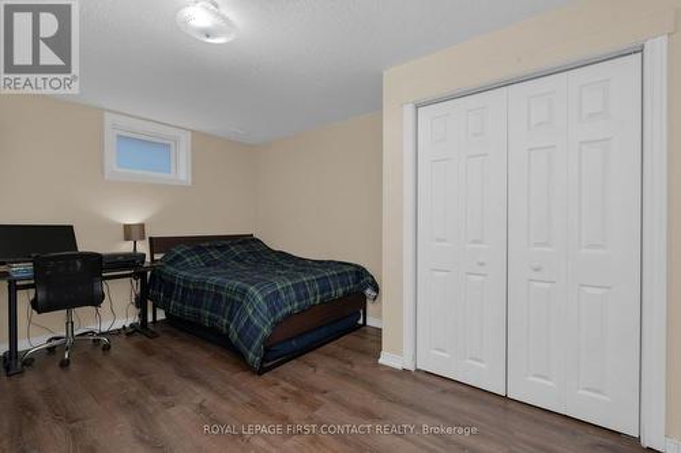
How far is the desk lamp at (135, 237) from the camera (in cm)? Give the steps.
Edges: (134, 223), (134, 253)
Physical size ≈ 32.6 cm
Size in the image = 253 - 223 = 30 px
Focal length ≈ 320 px
Depth = focal length · physical size / size in the image = 320 · 32.6 / 30 = 347.7 cm
